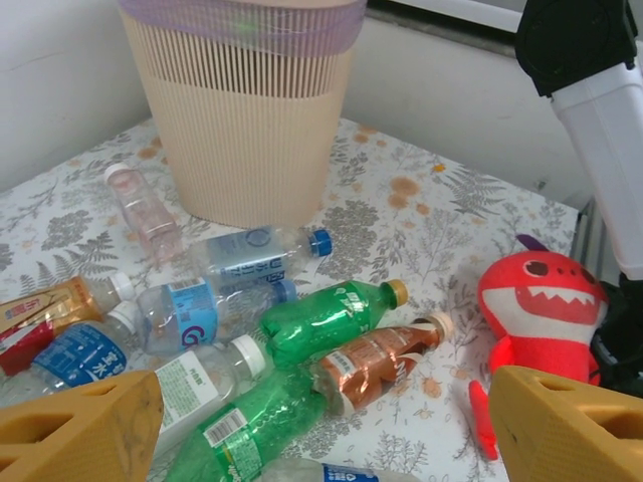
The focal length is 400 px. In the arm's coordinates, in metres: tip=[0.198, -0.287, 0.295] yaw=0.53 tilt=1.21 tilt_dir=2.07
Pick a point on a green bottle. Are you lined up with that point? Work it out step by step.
Green bottle: at (311, 325)
Where the gripper would land if lowered vertically: below the picture
Offset right in the picture ≈ 0.007 m
Offset up in the picture ≈ 0.165 m
Picture right, in the arm's axes = (cos(yaw), sin(yaw)) = (cos(0.53), sin(0.53)) = (0.863, 0.506)
Picture up, in the arm's axes = (-sin(yaw), cos(yaw)) = (-0.506, 0.863)
Move = offset right · picture right + offset up · picture up = 0.007 · (0.863, 0.506) + 0.165 · (-0.506, 0.863) = (-0.077, 0.146) m
New position = tip + move = (0.198, -0.287) + (-0.077, 0.146) = (0.121, -0.141) m
Length of the move = √((-0.077)² + 0.146²) = 0.165 m
Lined up (within 0.02 m)? 0.165 ≥ 0.02, so no
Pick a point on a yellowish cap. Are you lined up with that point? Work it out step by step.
Yellowish cap: at (398, 286)
Where the gripper would land if lowered vertically: below the picture
Offset right in the picture ≈ 0.101 m
Offset up in the picture ≈ 0.225 m
Picture right, in the arm's axes = (cos(yaw), sin(yaw)) = (cos(0.53), sin(0.53)) = (0.863, 0.506)
Picture up, in the arm's axes = (-sin(yaw), cos(yaw)) = (-0.506, 0.863)
Move = offset right · picture right + offset up · picture up = 0.101 · (0.863, 0.506) + 0.225 · (-0.506, 0.863) = (-0.027, 0.245) m
New position = tip + move = (0.198, -0.287) + (-0.027, 0.245) = (0.171, -0.042) m
Length of the move = √((-0.027)² + 0.245²) = 0.246 m
Lined up (within 0.02 m)? 0.246 ≥ 0.02, so no
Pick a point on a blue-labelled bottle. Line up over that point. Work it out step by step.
Blue-labelled bottle: at (268, 253)
Where the gripper would land if lowered vertically: below the picture
Offset right in the picture ≈ -0.042 m
Offset up in the picture ≈ 0.253 m
Picture right, in the arm's axes = (cos(yaw), sin(yaw)) = (cos(0.53), sin(0.53)) = (0.863, 0.506)
Picture up, in the arm's axes = (-sin(yaw), cos(yaw)) = (-0.506, 0.863)
Move = offset right · picture right + offset up · picture up = -0.042 · (0.863, 0.506) + 0.253 · (-0.506, 0.863) = (-0.164, 0.197) m
New position = tip + move = (0.198, -0.287) + (-0.164, 0.197) = (0.034, -0.090) m
Length of the move = √((-0.164)² + 0.197²) = 0.256 m
Lined up to begin with (within 0.02 m)? 0.256 ≥ 0.02, so no
